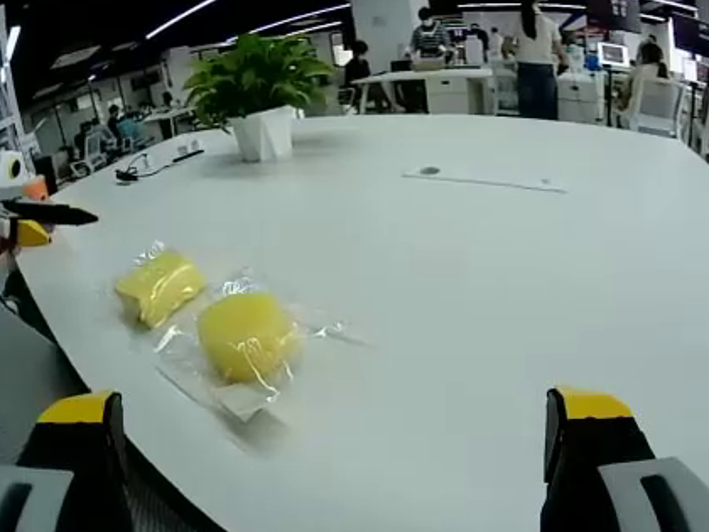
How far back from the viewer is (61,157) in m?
4.59

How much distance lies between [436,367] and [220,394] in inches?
6.70

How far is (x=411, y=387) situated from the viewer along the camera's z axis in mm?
251

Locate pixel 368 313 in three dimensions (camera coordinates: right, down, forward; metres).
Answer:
(0.013, 0.044, 0.328)

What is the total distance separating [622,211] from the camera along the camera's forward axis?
1.343ft

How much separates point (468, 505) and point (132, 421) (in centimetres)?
26.1

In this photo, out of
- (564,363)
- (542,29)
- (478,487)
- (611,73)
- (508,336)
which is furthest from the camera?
(611,73)

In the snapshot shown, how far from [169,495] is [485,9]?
752.4 cm

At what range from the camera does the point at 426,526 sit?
0.16 m

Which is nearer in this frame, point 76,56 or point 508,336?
point 508,336

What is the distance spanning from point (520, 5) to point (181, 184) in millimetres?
2661

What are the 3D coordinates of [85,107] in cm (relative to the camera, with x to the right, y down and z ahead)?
(-498.5, -286.9, 471.0)

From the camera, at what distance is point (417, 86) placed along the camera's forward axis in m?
3.42

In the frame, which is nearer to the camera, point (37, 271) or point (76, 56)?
point (37, 271)

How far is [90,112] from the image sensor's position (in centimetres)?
481.7

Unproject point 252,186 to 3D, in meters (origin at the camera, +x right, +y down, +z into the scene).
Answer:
(-0.209, -0.162, 0.695)

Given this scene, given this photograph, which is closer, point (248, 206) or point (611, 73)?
point (248, 206)

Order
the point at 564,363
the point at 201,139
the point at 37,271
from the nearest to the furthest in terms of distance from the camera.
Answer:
the point at 564,363, the point at 37,271, the point at 201,139

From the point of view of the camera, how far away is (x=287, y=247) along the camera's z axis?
1.497ft

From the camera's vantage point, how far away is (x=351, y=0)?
178.96 inches

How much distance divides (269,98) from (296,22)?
234.86 inches

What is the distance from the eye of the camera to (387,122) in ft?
3.47

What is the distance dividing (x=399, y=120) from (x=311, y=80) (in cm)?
35.9
